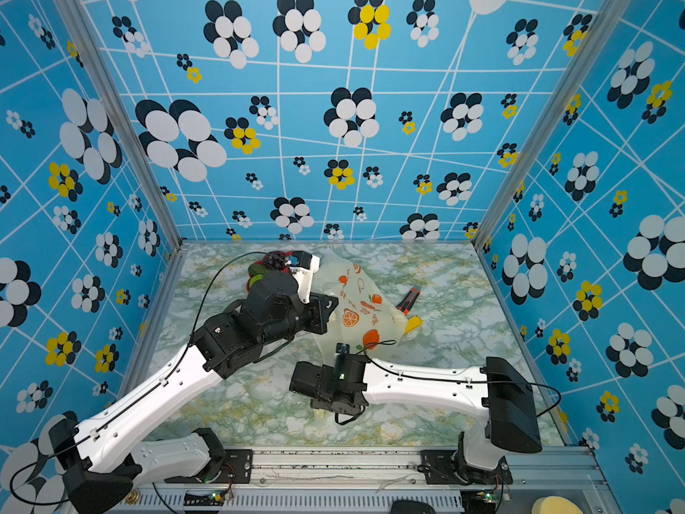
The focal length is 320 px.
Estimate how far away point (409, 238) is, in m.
1.26
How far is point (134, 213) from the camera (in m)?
0.99
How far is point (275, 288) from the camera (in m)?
0.46
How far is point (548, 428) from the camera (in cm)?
80.8
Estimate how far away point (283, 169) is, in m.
1.04
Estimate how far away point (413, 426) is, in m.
0.81
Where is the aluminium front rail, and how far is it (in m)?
(497, 477), 0.731 m
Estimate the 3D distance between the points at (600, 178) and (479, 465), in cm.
71.6
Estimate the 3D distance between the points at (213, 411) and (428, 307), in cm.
72.5
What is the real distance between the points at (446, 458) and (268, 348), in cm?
54.0
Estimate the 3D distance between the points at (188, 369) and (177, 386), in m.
0.02
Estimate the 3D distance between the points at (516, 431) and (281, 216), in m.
0.95
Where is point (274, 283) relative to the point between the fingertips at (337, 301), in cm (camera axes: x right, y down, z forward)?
-11.0, -4.4, -17.8
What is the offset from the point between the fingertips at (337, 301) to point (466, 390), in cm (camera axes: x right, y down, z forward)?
16.3, 10.5, -20.2
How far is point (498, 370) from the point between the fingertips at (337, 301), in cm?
29.9
